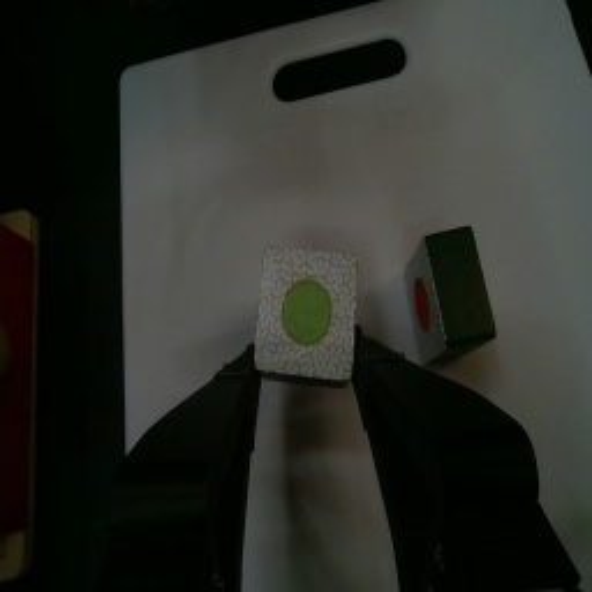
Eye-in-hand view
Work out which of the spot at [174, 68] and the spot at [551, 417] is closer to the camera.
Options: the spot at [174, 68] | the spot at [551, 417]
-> the spot at [551, 417]
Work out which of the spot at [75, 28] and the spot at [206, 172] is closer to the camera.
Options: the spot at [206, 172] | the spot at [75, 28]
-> the spot at [206, 172]
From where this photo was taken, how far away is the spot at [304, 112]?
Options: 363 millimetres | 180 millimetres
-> 180 millimetres
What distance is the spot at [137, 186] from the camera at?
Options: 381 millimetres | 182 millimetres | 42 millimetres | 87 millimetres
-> 182 millimetres
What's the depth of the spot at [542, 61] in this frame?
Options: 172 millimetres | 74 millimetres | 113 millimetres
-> 172 millimetres
